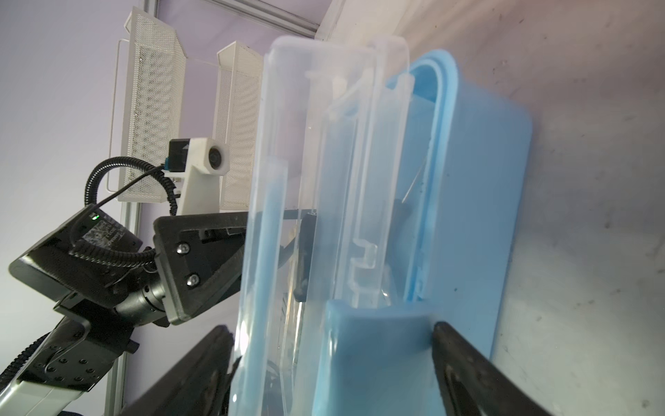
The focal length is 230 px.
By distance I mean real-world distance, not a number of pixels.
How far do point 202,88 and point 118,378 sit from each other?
2.247ft

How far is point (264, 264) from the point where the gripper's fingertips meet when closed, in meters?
0.040

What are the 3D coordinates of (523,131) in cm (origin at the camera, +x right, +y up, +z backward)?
(11.0, 3.9, -13.1)

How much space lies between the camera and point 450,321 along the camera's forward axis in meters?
0.122

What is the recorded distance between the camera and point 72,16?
0.503 m

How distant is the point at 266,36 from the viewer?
0.615 m

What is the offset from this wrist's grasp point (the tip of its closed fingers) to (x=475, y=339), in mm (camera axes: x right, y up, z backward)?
(84, -22, -39)

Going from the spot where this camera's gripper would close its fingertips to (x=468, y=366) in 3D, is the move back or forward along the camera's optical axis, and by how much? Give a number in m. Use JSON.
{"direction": "back", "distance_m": 0.024}

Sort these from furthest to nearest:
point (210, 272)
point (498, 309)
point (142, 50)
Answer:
point (142, 50) > point (210, 272) > point (498, 309)

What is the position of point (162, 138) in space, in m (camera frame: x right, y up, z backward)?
(-0.366, 0.137, -0.513)

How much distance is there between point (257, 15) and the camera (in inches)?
23.38

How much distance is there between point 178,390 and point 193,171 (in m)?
0.206

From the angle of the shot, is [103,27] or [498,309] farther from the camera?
[103,27]

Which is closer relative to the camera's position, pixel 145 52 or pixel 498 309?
pixel 498 309

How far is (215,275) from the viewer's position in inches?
6.69

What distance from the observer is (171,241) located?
166mm

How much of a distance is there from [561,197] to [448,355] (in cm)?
10.4

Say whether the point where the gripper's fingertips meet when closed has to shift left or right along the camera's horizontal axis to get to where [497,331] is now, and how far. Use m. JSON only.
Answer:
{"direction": "right", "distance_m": 0.104}

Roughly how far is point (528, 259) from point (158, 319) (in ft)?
1.055

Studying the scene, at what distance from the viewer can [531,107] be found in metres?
0.138

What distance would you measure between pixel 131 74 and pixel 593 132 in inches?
25.49

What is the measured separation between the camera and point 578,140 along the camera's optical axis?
0.384ft

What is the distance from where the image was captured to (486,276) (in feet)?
0.433

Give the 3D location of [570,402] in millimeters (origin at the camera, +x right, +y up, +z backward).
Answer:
(115, -88, -111)

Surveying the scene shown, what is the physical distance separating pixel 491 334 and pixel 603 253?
6.9cm

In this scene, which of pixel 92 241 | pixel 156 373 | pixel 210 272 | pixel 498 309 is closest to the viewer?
pixel 498 309

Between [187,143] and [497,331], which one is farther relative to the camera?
[187,143]
